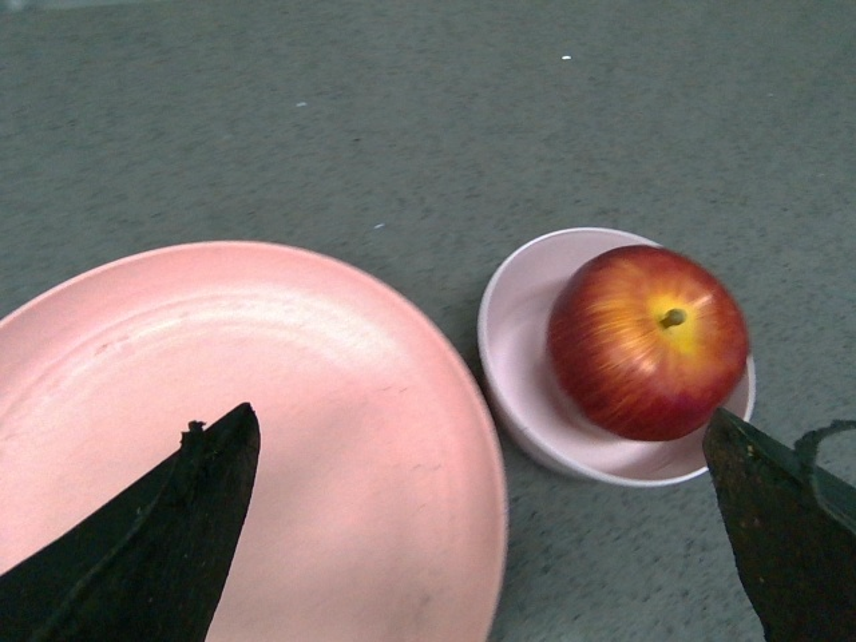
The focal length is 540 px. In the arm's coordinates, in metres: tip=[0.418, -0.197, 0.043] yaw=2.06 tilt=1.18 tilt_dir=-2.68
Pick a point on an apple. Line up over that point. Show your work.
Apple: pixel (646, 333)
Spot straight below the gripper: (423, 583)
Error right in the image ≈ 0.073 m
Error up in the image ≈ 0.070 m
Image right, in the arm's axes = (cos(yaw), sin(yaw)) = (cos(2.06), sin(2.06)) = (-0.470, 0.883)
Image up, in the arm's axes = (-sin(yaw), cos(yaw)) = (-0.883, -0.470)
Move = error right × image right + error up × image up = 0.073 × (-0.470, 0.883) + 0.070 × (-0.883, -0.470) = (-0.096, 0.032) m
Goal = tip + move = (0.418, -0.197) + (-0.096, 0.032) = (0.322, -0.165) m
Length of the move = √((-0.096)² + 0.032²) = 0.101 m
Already lined up (within 0.02 m)? 0.101 ≥ 0.02, so no
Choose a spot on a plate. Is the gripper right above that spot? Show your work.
Plate: pixel (372, 538)
Spot straight below the gripper: (423, 583)
Error right in the image ≈ -0.021 m
Error up in the image ≈ 0.016 m
Image right, in the arm's axes = (cos(yaw), sin(yaw)) = (cos(2.06), sin(2.06)) = (-0.470, 0.883)
Image up, in the arm's axes = (-sin(yaw), cos(yaw)) = (-0.883, -0.470)
Move = error right × image right + error up × image up = -0.021 × (-0.470, 0.883) + 0.016 × (-0.883, -0.470) = (-0.004, -0.026) m
Goal = tip + move = (0.418, -0.197) + (-0.004, -0.026) = (0.414, -0.223) m
Length of the move = √((-0.004)² + (-0.026)²) = 0.026 m
Lined up (within 0.02 m)? 0.026 ≥ 0.02, so no
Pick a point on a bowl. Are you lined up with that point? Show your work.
Bowl: pixel (510, 348)
Spot straight below the gripper: (423, 583)
Error right in the image ≈ 0.037 m
Error up in the image ≈ 0.099 m
Image right, in the arm's axes = (cos(yaw), sin(yaw)) = (cos(2.06), sin(2.06)) = (-0.470, 0.883)
Image up, in the arm's axes = (-sin(yaw), cos(yaw)) = (-0.883, -0.470)
Move = error right × image right + error up × image up = 0.037 × (-0.470, 0.883) + 0.099 × (-0.883, -0.470) = (-0.105, -0.014) m
Goal = tip + move = (0.418, -0.197) + (-0.105, -0.014) = (0.313, -0.211) m
Length of the move = √((-0.105)² + (-0.014)²) = 0.106 m
Lined up (within 0.02 m)? 0.106 ≥ 0.02, so no
